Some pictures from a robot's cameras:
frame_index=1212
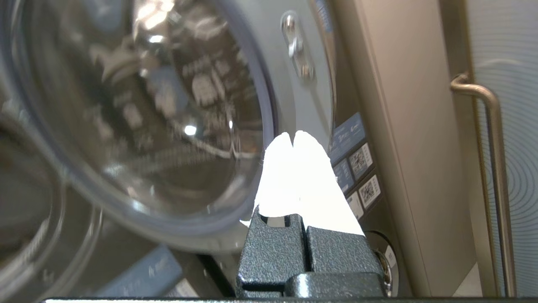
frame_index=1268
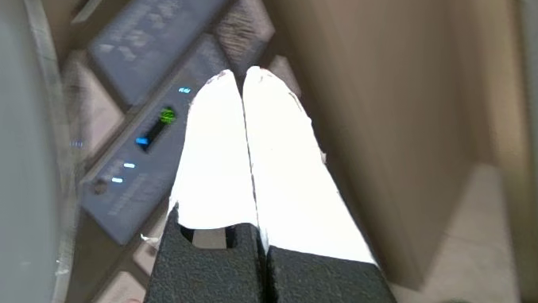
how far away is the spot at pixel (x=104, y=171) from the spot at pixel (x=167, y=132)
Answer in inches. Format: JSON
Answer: {"estimate_in": 4}
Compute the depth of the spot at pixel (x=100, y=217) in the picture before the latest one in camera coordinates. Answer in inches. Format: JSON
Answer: {"estimate_in": 22}
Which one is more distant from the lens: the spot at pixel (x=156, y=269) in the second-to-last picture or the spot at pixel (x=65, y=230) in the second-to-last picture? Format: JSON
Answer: {"estimate": "spot at pixel (x=156, y=269) in the second-to-last picture"}
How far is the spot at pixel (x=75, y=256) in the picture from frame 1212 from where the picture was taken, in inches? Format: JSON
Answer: {"estimate_in": 22}
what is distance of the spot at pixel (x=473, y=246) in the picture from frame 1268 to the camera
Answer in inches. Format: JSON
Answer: {"estimate_in": 62}
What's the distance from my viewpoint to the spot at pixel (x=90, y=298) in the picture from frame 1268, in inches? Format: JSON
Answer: {"estimate_in": 24}
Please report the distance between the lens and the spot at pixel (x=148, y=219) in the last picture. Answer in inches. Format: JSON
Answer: {"estimate_in": 26}
